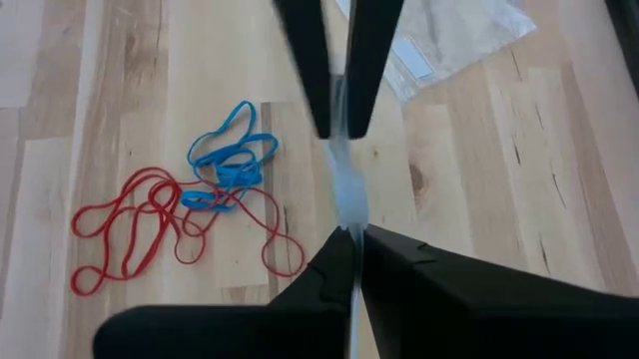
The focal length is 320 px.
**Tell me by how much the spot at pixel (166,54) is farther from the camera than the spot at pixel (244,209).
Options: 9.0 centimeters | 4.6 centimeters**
4.6 centimeters

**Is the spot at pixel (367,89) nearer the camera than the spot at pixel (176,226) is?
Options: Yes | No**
Yes

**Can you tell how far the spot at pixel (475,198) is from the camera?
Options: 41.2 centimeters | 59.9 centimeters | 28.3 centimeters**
28.3 centimeters

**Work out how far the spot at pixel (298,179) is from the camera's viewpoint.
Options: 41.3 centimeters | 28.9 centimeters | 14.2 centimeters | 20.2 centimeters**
28.9 centimeters

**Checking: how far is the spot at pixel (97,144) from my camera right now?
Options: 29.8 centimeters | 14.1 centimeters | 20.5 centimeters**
29.8 centimeters

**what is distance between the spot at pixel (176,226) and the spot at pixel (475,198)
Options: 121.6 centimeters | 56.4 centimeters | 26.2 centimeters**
26.2 centimeters

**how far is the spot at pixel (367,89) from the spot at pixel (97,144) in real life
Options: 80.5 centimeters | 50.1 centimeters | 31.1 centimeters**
31.1 centimeters

